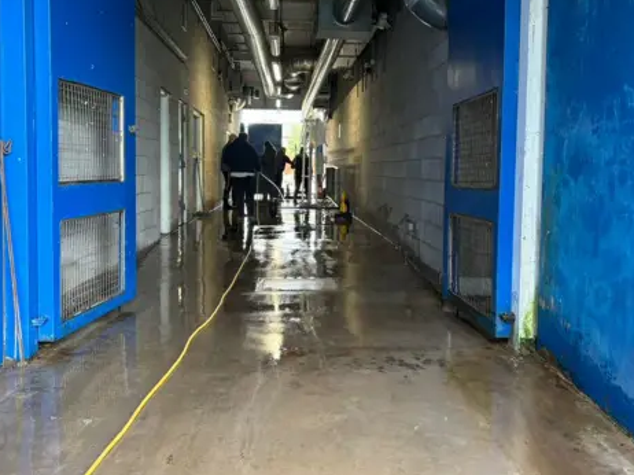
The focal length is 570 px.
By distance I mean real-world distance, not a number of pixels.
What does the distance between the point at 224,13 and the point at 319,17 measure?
15.7 ft

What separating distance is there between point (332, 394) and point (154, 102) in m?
5.62

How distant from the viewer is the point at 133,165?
4.46 meters

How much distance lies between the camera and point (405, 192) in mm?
7179

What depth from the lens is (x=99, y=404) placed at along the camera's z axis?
9.00 feet

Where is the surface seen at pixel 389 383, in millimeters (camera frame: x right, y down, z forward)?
(379, 764, 3023)

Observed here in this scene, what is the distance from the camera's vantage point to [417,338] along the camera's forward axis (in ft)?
12.5

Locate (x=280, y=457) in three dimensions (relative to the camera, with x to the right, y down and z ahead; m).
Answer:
(-0.14, 0.85, 2.26)

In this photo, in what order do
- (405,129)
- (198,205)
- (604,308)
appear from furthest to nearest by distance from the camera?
1. (198,205)
2. (405,129)
3. (604,308)

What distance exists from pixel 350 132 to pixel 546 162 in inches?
375

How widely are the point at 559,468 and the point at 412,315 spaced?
7.24 feet

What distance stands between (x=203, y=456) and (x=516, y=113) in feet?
8.48

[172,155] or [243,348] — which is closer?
[243,348]

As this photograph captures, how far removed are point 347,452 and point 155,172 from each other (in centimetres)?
614

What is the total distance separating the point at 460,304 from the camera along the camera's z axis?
14.0 ft

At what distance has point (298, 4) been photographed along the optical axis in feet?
35.3

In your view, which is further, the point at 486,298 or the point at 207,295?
the point at 207,295

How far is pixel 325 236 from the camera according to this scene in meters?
8.87

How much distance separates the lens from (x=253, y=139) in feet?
59.9

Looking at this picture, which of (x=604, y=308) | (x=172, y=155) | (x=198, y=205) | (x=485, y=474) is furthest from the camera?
(x=198, y=205)

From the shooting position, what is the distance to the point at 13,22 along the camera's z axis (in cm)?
306

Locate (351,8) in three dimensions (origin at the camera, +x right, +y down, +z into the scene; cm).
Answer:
(43, -280, 683)

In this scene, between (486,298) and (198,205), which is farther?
(198,205)
